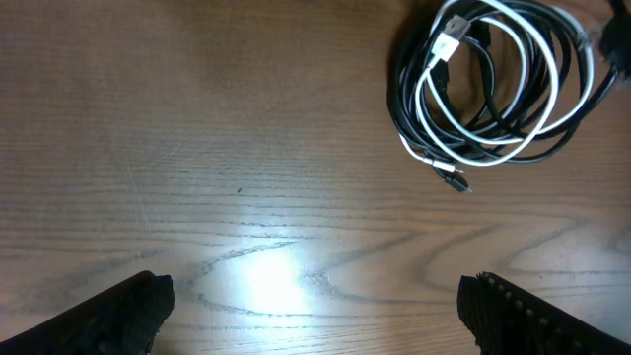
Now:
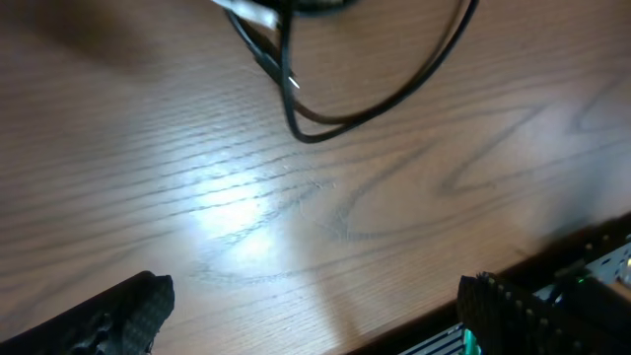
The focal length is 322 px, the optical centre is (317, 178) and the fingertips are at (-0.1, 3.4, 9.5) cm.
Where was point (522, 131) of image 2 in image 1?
[567, 236]
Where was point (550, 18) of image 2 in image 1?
[591, 159]
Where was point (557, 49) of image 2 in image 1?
[596, 182]
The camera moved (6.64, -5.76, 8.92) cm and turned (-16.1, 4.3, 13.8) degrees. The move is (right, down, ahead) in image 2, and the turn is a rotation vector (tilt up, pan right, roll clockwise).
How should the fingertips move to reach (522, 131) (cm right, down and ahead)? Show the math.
Match in image 1: (567, 236)
Lens distortion: small
With the camera's turn undone = (567, 236) rotated by (16.1, -4.3, -13.8) degrees = (529, 89)
Parallax in y = 89 - 131 = -42 px
Pixels from centre = 89 - 178 = -89 px
Depth = (focal length * move down - pixels from centre * move ahead) / parallax = (322 * (-5.76) - (-89) * 8.92) / (-42) = (-1854.72 - (-793.88)) / (-42) = -1060.84 / (-42) = 25.3 cm
Right of the camera: about 16.3 cm
Down from the camera: about -3.7 cm
From the fingertips = (right, down, depth) - fingertips = (16.3, -3.7, 25.3) - (-0.1, 3.4, 9.5) = (16.4, -7.1, 15.8) cm
Is that point where the fingertips would close? no
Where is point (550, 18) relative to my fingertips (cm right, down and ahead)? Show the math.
Match in image 1: (591, 159)
Lens distortion: small, but the shift is too small to rely on once the turn is undone
Estimated depth: about 21.8 cm
Right of the camera: about 16.0 cm
Down from the camera: about -11.0 cm
From the fingertips = (right, down, depth) - fingertips = (16.0, -11.0, 21.8) - (-0.1, 3.4, 9.5) = (16.1, -14.4, 12.3) cm
Is that point where the fingertips would close? no
